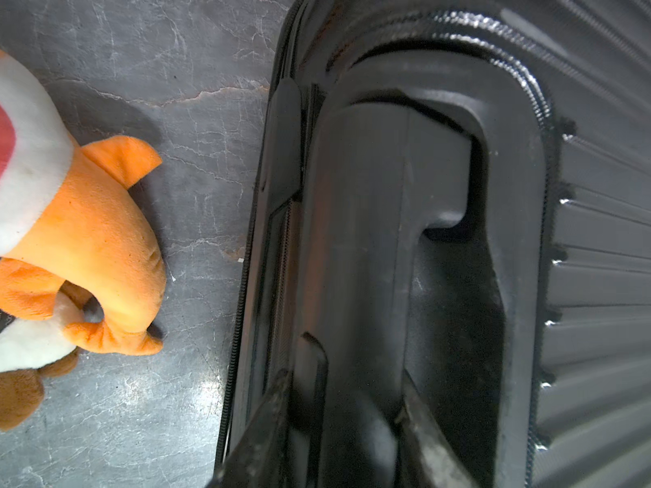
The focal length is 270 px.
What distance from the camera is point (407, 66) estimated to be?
72 mm

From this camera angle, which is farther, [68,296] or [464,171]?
[68,296]

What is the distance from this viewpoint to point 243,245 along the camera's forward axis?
0.269 metres

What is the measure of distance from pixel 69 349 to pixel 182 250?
98 millimetres

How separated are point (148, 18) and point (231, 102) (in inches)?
3.12

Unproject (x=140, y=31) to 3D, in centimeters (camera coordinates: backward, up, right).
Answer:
(-22.0, 15.8, -14.6)

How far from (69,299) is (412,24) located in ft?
0.907

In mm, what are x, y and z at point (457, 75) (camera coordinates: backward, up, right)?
(-73, 44, 37)

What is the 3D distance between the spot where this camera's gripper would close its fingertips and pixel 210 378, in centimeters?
22.9

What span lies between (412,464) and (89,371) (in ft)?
0.931

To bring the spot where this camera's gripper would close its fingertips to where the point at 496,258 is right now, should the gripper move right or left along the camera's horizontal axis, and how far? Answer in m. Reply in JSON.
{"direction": "right", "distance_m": 0.047}

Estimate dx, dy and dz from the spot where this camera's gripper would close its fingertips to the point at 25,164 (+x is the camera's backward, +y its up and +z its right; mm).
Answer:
(-56, 87, -164)

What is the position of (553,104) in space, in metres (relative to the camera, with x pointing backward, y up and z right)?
(-0.084, 0.043, 0.075)

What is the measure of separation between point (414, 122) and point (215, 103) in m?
0.226

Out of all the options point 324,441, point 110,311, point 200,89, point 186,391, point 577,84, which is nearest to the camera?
point 324,441

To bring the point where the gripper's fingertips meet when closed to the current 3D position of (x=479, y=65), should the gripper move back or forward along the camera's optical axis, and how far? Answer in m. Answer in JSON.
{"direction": "back", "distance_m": 0.023}

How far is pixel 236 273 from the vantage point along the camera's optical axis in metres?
0.271

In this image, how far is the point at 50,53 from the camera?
0.678ft

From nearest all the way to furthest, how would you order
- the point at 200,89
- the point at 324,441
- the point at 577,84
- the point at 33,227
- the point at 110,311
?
1. the point at 324,441
2. the point at 577,84
3. the point at 33,227
4. the point at 110,311
5. the point at 200,89

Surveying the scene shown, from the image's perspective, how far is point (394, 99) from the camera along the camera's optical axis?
0.240 feet

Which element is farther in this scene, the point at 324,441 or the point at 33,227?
the point at 33,227

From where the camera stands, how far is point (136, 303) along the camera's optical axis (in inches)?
8.27

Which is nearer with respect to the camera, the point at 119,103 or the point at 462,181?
the point at 462,181

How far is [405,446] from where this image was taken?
0.075 m

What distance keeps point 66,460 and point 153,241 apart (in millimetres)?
195

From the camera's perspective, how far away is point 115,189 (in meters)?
0.193

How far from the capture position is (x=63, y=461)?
248mm
